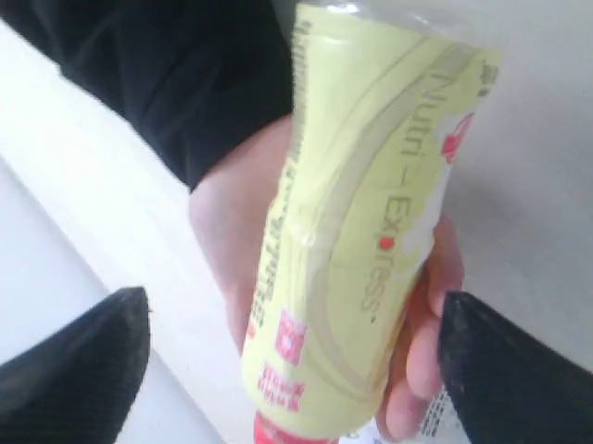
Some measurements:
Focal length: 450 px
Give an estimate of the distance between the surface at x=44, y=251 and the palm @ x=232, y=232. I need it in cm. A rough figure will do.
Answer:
Roughly 36 cm.
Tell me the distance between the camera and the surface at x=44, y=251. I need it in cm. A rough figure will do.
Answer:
Roughly 48 cm.
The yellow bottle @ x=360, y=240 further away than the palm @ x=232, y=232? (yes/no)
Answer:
No.
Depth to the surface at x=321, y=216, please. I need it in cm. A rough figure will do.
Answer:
Roughly 14 cm.
